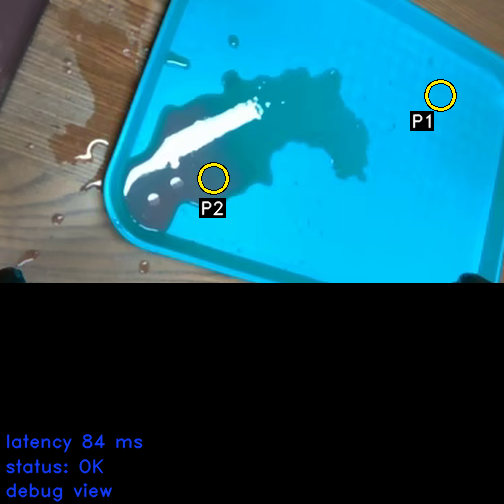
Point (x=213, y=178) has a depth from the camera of 14.2 inches.
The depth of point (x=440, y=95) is 18.5 inches.
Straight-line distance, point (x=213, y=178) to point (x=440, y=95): 10.5 inches.
